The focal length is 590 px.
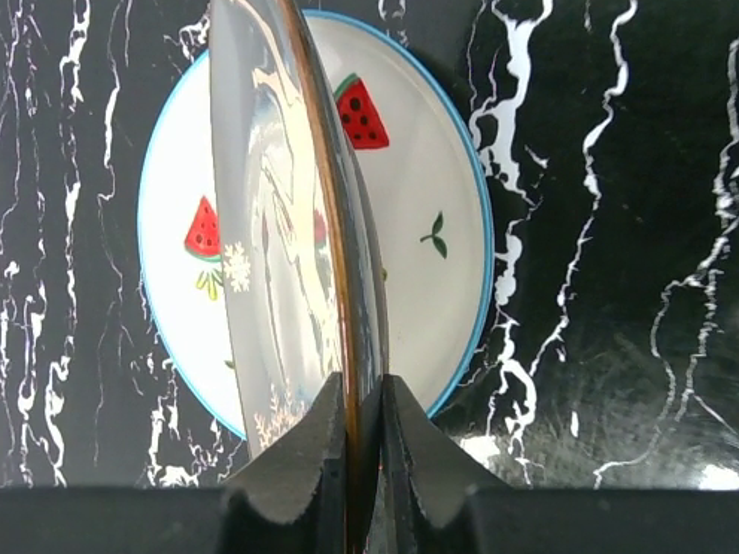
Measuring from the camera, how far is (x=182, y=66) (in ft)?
1.07

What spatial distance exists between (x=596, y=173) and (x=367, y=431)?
0.478ft

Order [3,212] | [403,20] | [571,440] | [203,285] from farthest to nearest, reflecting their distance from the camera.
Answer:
1. [3,212]
2. [203,285]
3. [403,20]
4. [571,440]

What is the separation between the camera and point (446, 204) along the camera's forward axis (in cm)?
23.4

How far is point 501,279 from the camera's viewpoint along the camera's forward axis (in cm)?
23.9

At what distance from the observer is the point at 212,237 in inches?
12.36

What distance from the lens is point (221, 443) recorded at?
341mm

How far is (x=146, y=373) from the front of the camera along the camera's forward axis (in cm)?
37.1

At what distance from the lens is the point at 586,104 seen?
8.48 inches

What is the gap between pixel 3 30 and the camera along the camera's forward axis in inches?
16.41

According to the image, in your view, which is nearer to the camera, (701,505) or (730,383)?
(701,505)

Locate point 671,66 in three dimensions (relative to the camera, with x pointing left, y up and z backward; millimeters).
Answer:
(-102, 71, -200)

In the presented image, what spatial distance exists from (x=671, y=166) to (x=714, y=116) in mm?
19

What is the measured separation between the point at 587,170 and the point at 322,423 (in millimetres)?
158

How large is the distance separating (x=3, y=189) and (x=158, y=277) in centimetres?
20.4

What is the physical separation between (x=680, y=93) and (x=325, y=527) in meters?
0.19

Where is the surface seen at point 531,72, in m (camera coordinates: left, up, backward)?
(-0.061, 0.077, -0.225)

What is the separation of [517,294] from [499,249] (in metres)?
0.02

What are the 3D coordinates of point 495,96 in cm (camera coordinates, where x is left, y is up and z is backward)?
(-5.0, 7.1, -23.3)

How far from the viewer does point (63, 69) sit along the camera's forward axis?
0.38 meters

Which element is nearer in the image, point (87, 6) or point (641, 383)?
point (641, 383)

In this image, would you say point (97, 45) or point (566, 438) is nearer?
point (566, 438)

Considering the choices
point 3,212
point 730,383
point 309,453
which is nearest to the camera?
point 309,453
